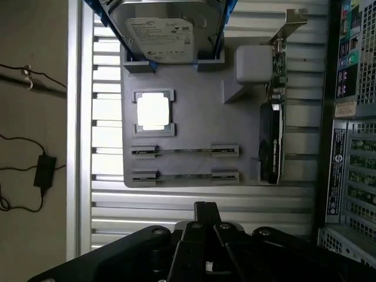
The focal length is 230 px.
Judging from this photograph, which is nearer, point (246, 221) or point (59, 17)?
point (246, 221)

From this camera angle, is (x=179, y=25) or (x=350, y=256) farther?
(x=350, y=256)

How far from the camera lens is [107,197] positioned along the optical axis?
339 millimetres

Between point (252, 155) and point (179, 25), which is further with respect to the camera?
point (252, 155)

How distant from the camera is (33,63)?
4.041 feet

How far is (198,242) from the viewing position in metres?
0.09

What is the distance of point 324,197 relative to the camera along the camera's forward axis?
1.039ft

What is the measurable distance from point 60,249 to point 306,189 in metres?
1.38

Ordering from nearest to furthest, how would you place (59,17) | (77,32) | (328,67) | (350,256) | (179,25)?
(179,25) → (350,256) → (328,67) → (77,32) → (59,17)

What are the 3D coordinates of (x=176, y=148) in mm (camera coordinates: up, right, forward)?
(-7, -15, 324)

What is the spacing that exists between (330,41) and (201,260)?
33.9 centimetres

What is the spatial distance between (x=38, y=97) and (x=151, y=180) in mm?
1213

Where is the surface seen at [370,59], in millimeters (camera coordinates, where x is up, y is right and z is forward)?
(92, 200, 250)

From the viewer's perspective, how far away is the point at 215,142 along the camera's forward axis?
1.058 ft

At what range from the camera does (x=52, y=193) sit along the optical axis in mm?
1248

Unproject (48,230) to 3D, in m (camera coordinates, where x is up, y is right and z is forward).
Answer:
(-0.480, -0.764, 1.263)

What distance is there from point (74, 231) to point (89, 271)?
0.31m

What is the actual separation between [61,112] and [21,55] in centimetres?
38.8

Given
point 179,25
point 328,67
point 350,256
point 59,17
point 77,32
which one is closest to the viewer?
point 179,25

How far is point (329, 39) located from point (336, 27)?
18 millimetres

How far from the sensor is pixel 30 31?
1226 mm

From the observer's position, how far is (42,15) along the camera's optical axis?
4.003 feet

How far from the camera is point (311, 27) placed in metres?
0.32
